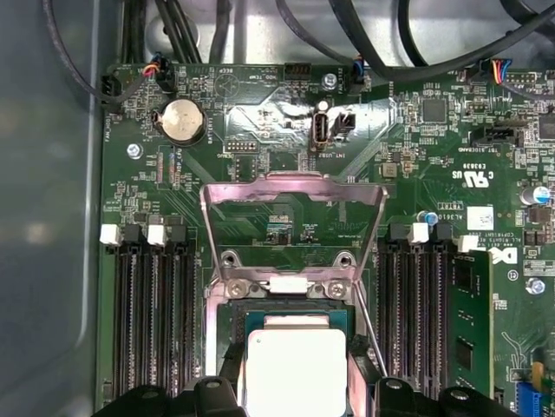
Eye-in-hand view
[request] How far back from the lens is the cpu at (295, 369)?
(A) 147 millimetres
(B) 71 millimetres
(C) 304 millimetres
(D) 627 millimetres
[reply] (A)
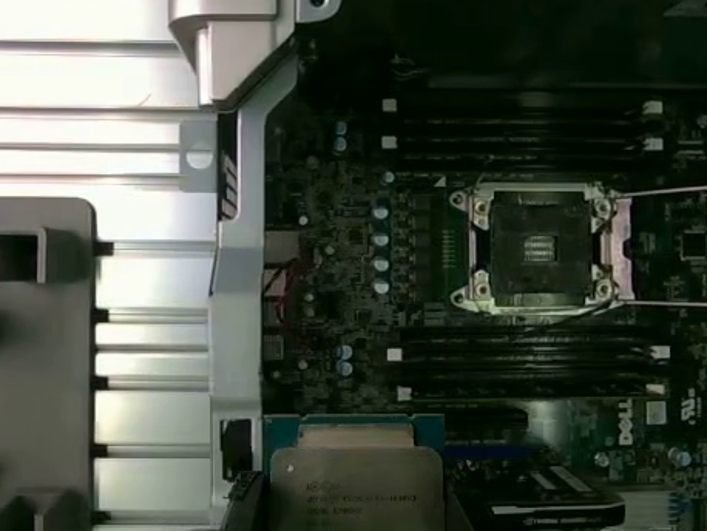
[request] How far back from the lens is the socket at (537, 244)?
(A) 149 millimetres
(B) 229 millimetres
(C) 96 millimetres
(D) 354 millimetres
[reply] (D)
